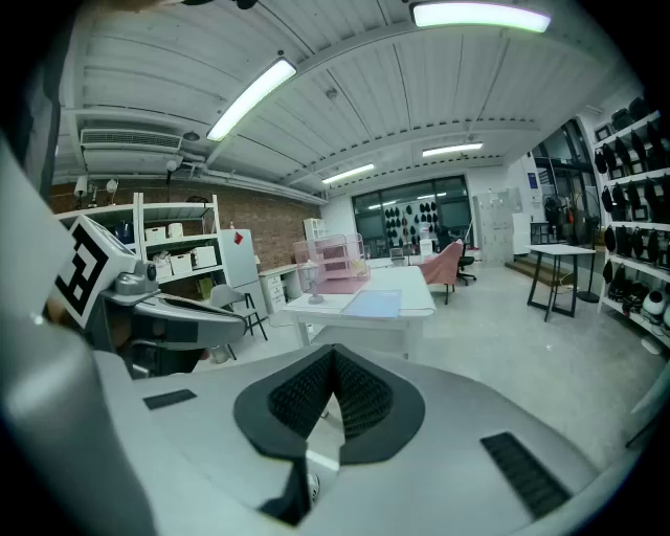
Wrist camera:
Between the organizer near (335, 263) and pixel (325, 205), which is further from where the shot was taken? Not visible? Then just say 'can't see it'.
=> pixel (325, 205)
